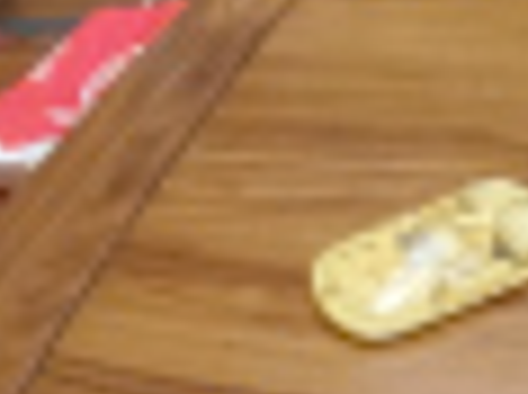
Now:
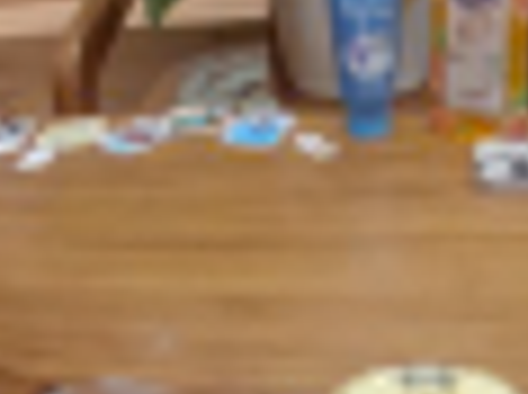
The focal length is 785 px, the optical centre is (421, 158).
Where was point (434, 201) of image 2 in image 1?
out of view
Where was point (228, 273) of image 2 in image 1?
out of view
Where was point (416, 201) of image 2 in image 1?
out of view
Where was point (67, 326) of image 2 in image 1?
out of view
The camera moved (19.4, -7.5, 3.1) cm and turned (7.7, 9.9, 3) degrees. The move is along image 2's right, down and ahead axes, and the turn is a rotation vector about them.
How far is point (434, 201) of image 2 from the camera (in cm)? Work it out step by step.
Same point in image 1: out of view, so can't triangulate
Estimated depth ≈ 54.8 cm
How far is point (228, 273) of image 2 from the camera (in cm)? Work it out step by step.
Same point in image 1: out of view, so can't triangulate
Estimated depth ≈ 46.9 cm
